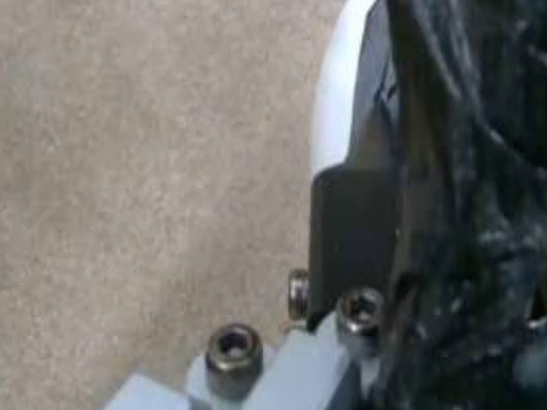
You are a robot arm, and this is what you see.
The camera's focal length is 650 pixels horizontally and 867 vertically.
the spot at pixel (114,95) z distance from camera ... 48.3 cm
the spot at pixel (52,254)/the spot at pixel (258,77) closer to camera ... The spot at pixel (52,254)
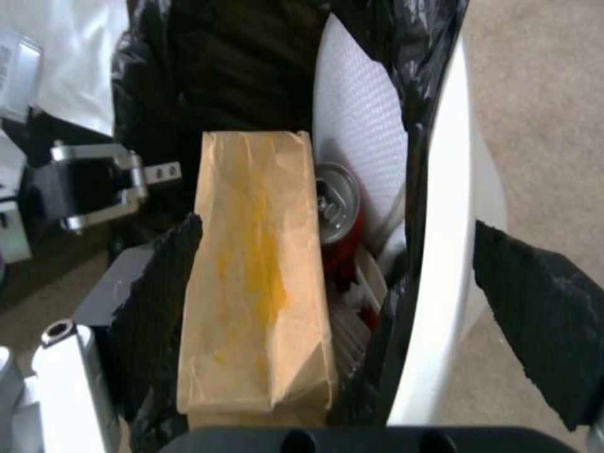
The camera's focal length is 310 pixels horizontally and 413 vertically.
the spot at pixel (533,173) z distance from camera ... 59.8 cm
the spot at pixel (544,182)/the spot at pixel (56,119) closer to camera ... The spot at pixel (56,119)
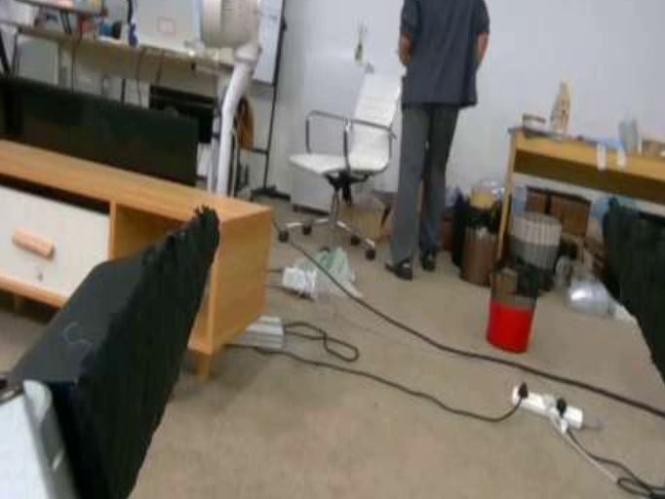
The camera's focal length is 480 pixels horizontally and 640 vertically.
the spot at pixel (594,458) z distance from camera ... 128.5 cm
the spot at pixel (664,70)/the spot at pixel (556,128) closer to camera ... The spot at pixel (556,128)
